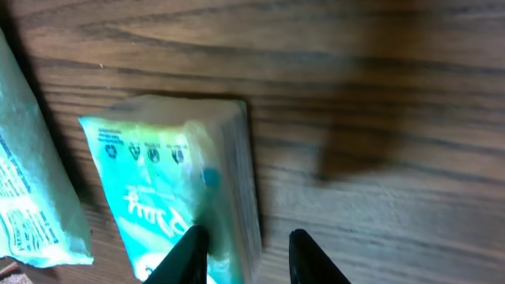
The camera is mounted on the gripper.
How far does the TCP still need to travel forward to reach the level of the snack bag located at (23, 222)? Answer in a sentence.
The fingertips would come level with the snack bag located at (23, 222) after a forward move of 3.2 cm.

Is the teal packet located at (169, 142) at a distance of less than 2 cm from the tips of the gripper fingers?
No.

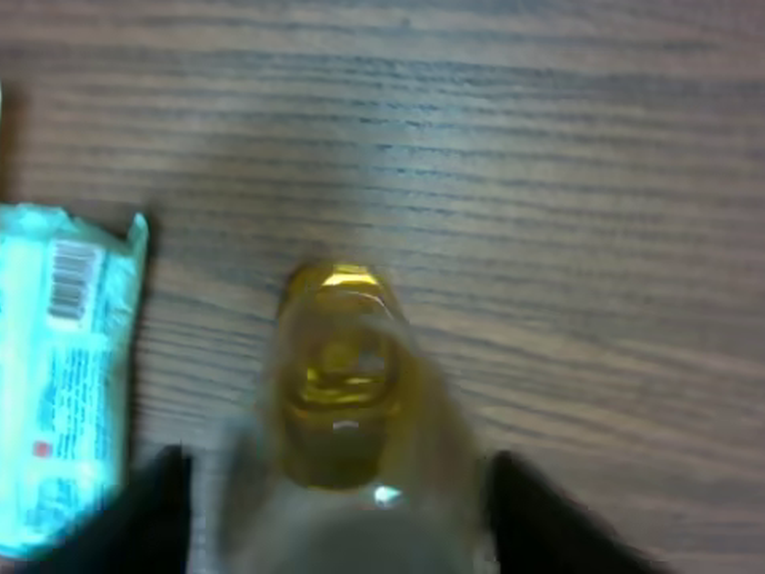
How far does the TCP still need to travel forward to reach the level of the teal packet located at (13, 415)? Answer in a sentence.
The fingertips would come level with the teal packet located at (13, 415) after a forward move of 6.7 cm.

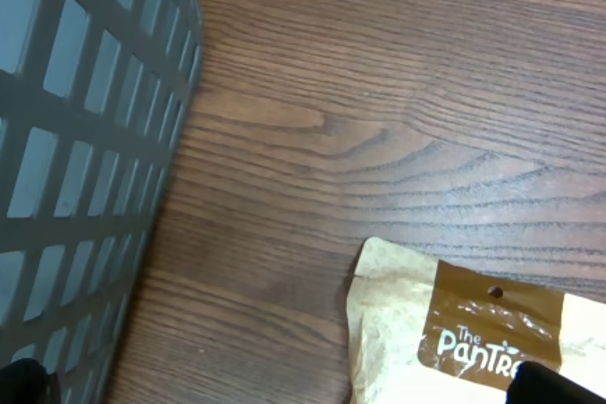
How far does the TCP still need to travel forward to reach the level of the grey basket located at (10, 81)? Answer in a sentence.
The fingertips would come level with the grey basket located at (10, 81) after a forward move of 4.8 cm.

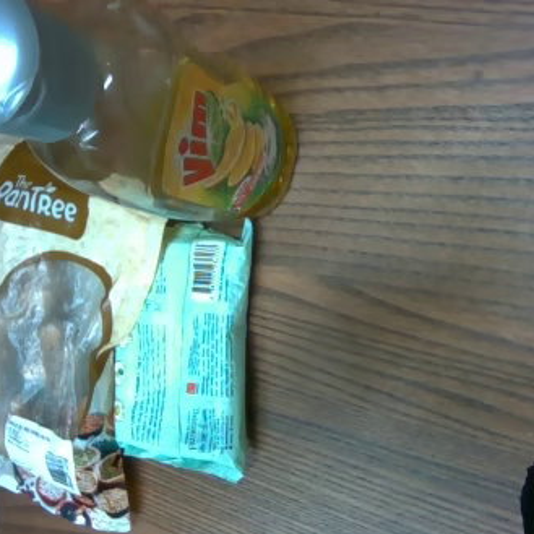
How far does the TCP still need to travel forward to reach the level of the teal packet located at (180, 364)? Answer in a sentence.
The fingertips would come level with the teal packet located at (180, 364) after a forward move of 15.2 cm.

